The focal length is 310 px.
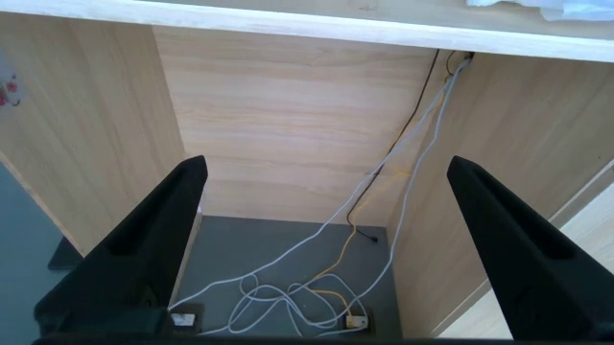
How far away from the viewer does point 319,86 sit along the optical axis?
86.2cm

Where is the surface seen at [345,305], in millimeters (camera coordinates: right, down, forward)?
(125, 410, 1073)

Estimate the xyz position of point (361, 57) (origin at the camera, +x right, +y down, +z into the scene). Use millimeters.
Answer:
(132, -304, 802)

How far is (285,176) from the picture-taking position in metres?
1.097

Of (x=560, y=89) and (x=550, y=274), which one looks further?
(x=560, y=89)

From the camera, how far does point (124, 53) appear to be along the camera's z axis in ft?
2.190

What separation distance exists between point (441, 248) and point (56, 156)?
825 millimetres

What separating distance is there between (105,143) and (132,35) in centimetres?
24.6

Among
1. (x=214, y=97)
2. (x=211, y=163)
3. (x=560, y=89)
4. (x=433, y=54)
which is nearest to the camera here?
(x=560, y=89)

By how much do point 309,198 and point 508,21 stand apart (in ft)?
3.057

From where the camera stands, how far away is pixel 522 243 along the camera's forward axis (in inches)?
3.50

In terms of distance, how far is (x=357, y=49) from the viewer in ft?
2.606

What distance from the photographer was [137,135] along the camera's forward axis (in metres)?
0.745

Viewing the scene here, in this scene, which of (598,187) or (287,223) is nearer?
(598,187)

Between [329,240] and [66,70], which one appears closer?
[66,70]

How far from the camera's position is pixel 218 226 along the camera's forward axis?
4.034 ft

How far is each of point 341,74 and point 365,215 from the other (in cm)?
57.3

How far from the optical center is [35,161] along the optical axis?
0.483 meters

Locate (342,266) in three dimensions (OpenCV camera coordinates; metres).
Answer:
(0.124, 0.305, 1.151)

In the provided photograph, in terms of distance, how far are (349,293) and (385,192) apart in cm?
36.4

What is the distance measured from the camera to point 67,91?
528mm

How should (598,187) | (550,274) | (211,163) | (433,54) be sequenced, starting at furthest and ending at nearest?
1. (211,163)
2. (433,54)
3. (598,187)
4. (550,274)

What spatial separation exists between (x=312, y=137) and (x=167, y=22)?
2.366 feet
